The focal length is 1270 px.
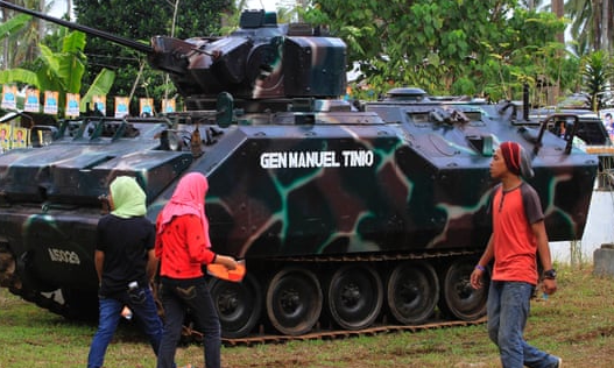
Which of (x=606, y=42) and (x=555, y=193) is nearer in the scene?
(x=555, y=193)

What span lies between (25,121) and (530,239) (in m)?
19.4

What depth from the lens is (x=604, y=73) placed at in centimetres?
2359

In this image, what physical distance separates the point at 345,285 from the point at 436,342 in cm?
133

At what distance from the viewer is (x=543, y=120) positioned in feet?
47.1

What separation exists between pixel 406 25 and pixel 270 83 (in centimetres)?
1025

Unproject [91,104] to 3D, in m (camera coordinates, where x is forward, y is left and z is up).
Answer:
(21.54, 3.66, 1.35)

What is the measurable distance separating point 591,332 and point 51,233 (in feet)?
17.3

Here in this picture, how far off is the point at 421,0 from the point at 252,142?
39.3 ft

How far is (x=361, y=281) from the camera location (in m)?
13.3

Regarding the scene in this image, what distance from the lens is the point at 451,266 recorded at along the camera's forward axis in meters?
13.9

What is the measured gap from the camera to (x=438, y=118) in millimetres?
13670

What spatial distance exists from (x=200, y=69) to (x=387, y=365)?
406 centimetres

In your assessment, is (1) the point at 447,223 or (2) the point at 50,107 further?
(2) the point at 50,107

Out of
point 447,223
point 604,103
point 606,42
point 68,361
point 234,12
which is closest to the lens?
point 68,361

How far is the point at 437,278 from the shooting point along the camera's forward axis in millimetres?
13741

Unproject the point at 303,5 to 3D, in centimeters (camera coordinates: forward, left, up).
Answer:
(2689, 7, 378)

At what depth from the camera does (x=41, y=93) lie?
67.9ft

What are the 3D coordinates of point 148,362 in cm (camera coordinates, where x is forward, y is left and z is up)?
(1079, 135, -152)

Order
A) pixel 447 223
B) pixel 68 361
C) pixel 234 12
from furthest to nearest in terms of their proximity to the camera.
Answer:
pixel 234 12
pixel 447 223
pixel 68 361

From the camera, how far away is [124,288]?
9.38 metres

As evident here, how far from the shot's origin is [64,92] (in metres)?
20.5

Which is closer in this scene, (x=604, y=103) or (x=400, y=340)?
(x=400, y=340)
